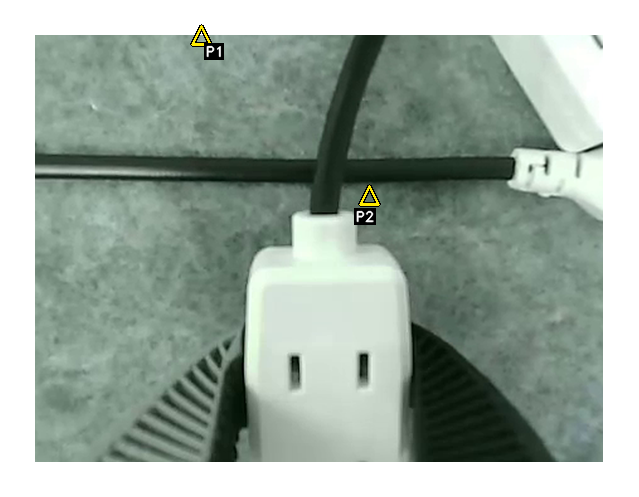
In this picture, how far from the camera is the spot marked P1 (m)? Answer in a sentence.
I'd say 0.126 meters.
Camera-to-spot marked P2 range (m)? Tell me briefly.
Somewhere near 0.134 meters.
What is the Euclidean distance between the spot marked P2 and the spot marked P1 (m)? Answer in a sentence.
The distance is about 0.052 meters.
